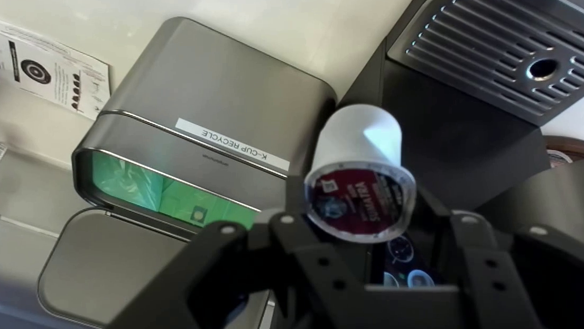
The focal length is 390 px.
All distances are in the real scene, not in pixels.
From the point at [583, 42] to the point at [460, 270] it is 14.5 inches.
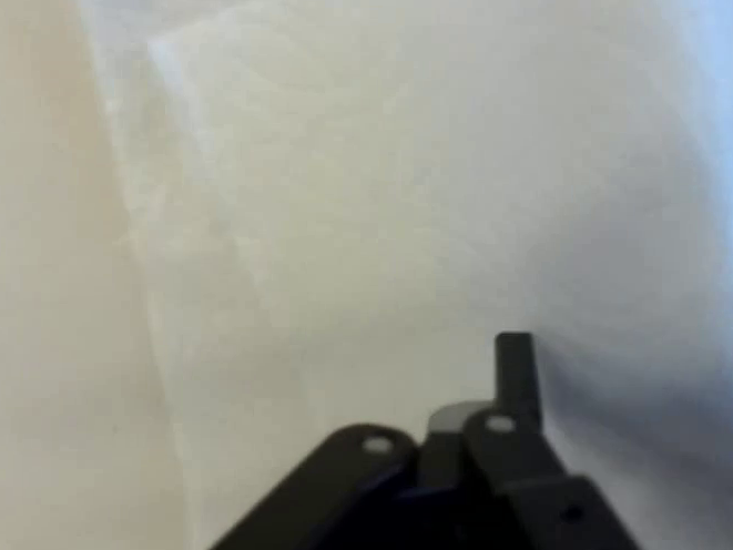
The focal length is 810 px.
From the point at [296, 349] to the point at [183, 404] it is 1.6 inches.
